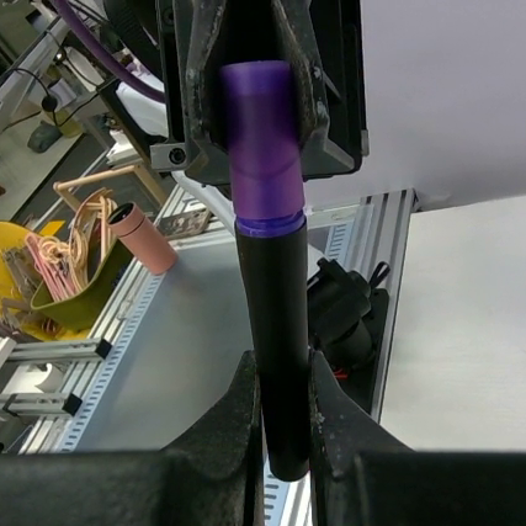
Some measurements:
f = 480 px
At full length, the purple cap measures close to 3 centimeters.
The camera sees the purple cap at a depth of 10 centimeters.
